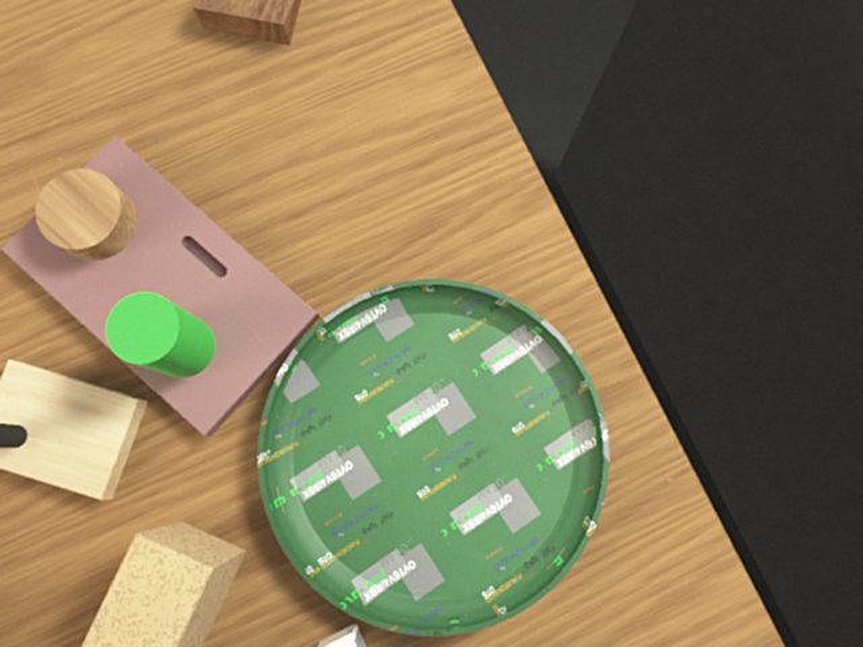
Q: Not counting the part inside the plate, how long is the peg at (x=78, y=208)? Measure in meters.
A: 0.020 metres
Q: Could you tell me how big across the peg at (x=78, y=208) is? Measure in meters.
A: 0.038 metres
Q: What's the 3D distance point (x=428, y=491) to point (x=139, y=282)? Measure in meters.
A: 0.166 metres
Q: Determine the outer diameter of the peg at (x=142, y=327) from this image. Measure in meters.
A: 0.029 metres
